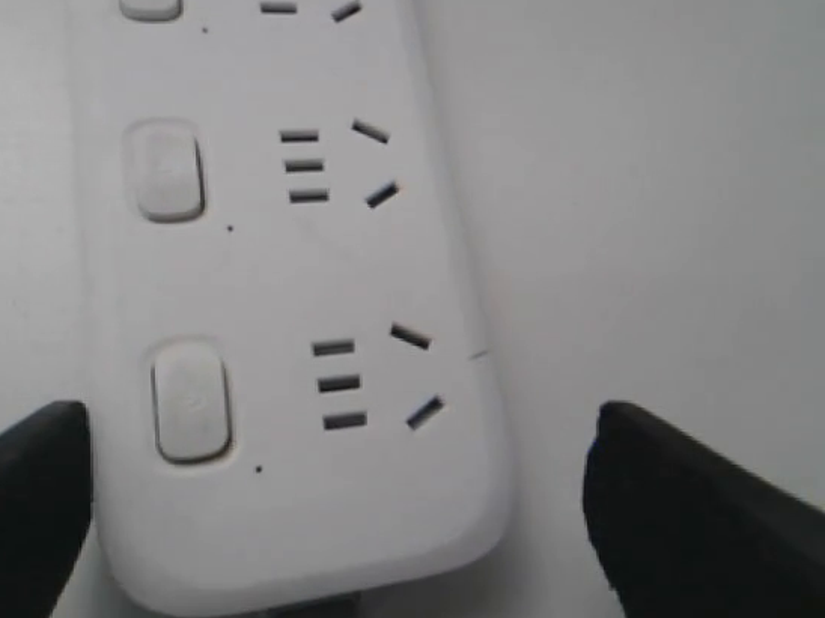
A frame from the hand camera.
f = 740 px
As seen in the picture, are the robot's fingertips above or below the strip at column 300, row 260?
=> below
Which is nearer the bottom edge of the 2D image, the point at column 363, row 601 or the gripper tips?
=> the point at column 363, row 601
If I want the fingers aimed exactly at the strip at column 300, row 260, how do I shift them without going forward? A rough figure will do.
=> 9 millimeters left, 31 millimeters up
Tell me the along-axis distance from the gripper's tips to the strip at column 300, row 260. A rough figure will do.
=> 21 millimeters
